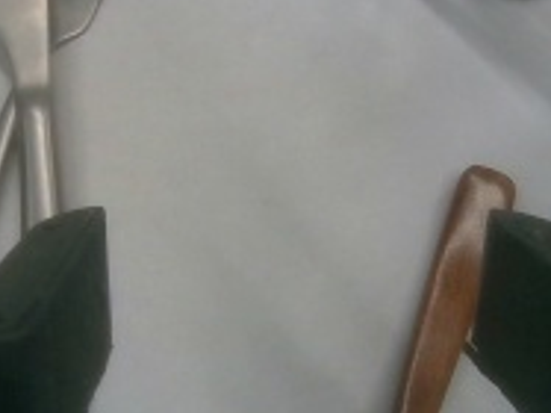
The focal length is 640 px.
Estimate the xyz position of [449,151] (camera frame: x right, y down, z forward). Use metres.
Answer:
(0.051, -0.016, 0.193)

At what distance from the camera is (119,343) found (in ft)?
0.554

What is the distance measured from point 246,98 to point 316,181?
34mm

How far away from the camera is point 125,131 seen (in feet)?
0.624

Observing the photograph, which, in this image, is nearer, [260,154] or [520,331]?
[520,331]

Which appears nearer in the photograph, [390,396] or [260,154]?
[390,396]

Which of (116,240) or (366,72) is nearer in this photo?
(116,240)

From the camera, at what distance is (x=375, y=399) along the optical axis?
0.168 meters

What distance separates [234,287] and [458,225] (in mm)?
64

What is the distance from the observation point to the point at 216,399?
16.6cm

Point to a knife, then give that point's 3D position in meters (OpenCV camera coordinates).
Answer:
[16, 16], at (-0.079, -0.058, 0.190)

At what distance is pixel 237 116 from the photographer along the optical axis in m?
0.194

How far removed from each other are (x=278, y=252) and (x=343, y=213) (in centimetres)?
2.2

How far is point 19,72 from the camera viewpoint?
18.5cm

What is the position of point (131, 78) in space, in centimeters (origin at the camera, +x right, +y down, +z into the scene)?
(-4.5, -4.0, 19.6)

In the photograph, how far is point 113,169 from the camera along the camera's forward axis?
18.6 centimetres

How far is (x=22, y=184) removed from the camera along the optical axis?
17.6cm
